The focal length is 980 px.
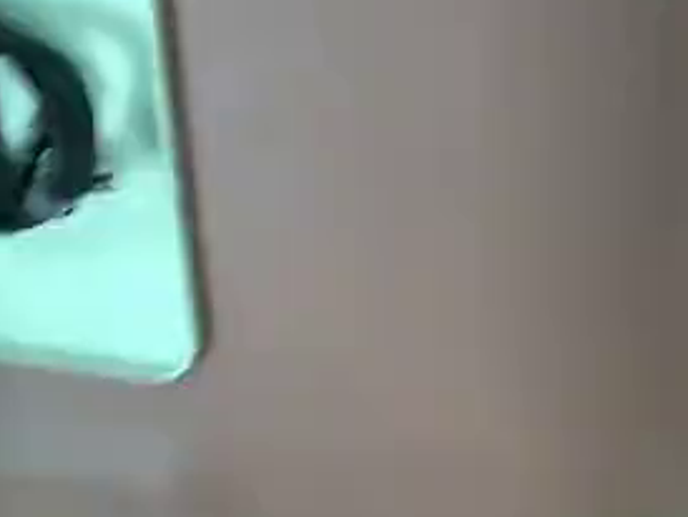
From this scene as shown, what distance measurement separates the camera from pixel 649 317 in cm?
57.6

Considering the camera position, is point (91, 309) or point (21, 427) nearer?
point (91, 309)

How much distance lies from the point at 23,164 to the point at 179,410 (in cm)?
20.6

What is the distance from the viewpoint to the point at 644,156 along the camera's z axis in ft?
1.73

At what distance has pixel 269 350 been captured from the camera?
0.69 m

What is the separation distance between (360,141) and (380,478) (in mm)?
258

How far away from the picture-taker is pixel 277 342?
0.68m

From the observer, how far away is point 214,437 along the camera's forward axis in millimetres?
743

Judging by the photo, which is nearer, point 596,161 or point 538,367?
point 596,161

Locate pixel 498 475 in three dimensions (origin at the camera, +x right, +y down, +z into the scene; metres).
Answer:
(0.107, 0.150, 0.674)

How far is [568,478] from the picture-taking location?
65.5 centimetres

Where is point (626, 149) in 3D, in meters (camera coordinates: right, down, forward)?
(0.159, -0.061, 0.530)

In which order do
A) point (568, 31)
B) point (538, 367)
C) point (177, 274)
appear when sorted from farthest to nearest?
point (177, 274) → point (538, 367) → point (568, 31)

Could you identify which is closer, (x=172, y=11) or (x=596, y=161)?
(x=596, y=161)

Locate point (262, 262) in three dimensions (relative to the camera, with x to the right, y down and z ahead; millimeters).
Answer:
(-51, 2, 654)

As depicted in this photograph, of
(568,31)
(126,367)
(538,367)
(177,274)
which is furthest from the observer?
(126,367)

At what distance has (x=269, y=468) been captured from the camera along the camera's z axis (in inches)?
29.14

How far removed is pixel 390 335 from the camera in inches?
25.47

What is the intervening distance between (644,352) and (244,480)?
32.2 cm

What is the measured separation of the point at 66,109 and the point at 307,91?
15.0cm

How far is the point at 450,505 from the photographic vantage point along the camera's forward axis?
702 millimetres

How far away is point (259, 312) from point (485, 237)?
6.74 inches

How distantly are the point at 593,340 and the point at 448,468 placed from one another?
0.504 ft
